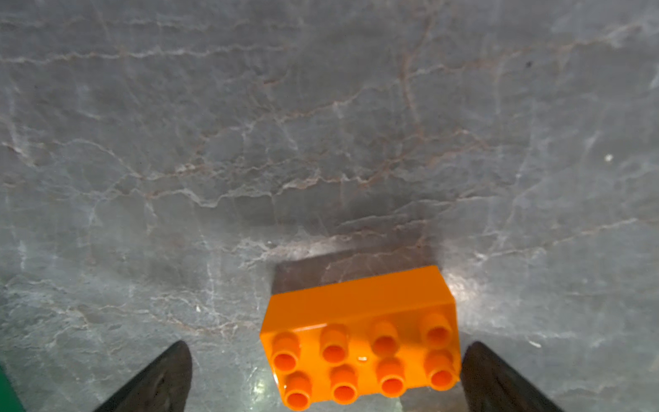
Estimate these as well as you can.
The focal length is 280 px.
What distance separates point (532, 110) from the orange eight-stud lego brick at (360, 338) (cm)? 8.5
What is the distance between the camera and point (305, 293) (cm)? 10.4
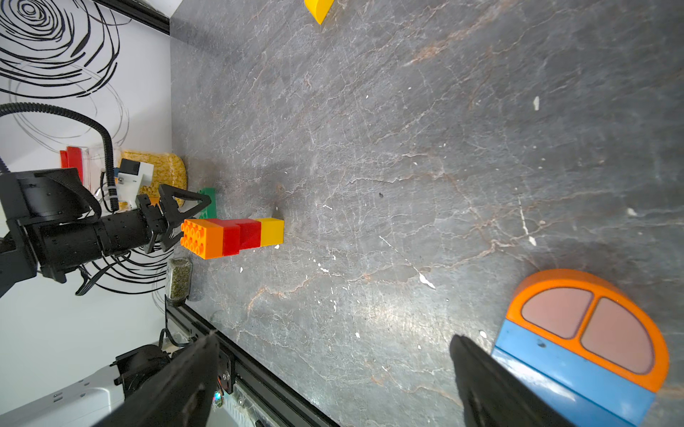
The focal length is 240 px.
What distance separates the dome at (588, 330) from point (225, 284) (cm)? 49.3
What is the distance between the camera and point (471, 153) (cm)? 19.2
